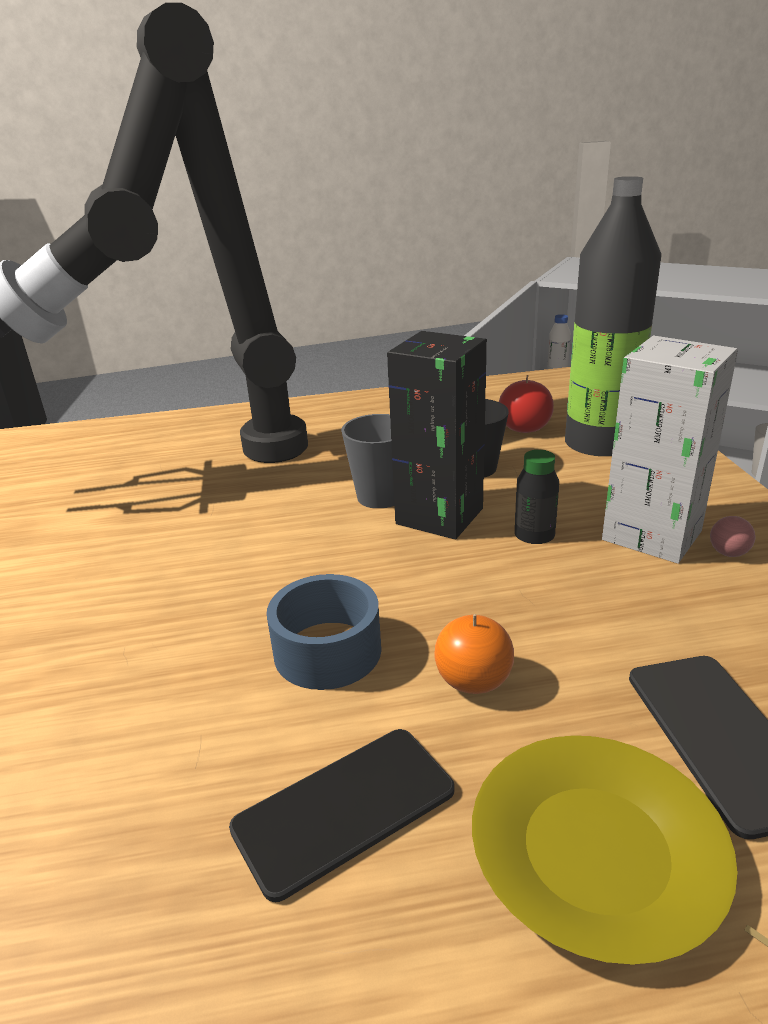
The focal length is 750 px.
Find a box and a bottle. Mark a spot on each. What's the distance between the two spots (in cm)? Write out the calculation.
Box: at (438, 431), depth ≈ 72.4 cm
Bottle: at (537, 498), depth ≈ 73.7 cm
Difference in the image plane ≈ 11.8 cm
Depth difference = 73.7 - 72.4 = 1.3 cm
Distance = √(difference in the image plane² + depth difference²) = √(11.8² + 1.3²) = 11.9 cm
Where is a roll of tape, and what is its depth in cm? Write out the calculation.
Pixel: (328, 653)
Edges: (270, 639), (379, 624)
Size in the image = √((379 - 270)² + (639 - 624)²) = 110 px
Physical size ≈ 8.8 cm
Distance from the camera = focal length × physical size / size in the image = 750 × 8.8 / 110 = 60.0 cm
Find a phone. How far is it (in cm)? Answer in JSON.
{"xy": [713, 736], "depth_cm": 53.0}
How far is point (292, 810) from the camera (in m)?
0.494
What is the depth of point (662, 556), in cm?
72.9
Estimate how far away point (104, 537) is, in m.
0.817
